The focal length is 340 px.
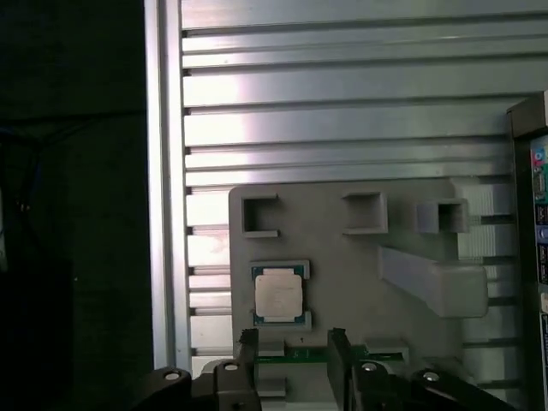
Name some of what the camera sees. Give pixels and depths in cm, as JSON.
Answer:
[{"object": "thin green board strip", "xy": [377, 353], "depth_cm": 29.9}, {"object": "cpu", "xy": [280, 295], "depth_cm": 30.9}]

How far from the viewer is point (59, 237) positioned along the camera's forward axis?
1169 mm

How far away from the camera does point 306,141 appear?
1.095ft

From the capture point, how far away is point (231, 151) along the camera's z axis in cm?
33.7

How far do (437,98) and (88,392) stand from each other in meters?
1.36

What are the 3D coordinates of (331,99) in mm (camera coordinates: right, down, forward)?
(58, -108, 332)

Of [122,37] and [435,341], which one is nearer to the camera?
[435,341]

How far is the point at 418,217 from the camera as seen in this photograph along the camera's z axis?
0.32 metres

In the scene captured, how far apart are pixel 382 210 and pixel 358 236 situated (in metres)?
0.05

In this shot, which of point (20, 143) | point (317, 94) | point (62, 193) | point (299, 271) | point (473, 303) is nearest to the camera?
point (473, 303)

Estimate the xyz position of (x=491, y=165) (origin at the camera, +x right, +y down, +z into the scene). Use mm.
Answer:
(213, -43, 326)

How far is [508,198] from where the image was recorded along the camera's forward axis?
0.33 meters

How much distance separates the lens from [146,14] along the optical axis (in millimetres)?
340

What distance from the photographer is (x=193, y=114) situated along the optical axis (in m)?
0.34

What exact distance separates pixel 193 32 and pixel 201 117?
88 millimetres

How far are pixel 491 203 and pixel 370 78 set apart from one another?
0.17m

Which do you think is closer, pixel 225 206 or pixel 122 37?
pixel 225 206

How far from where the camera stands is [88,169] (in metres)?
1.16
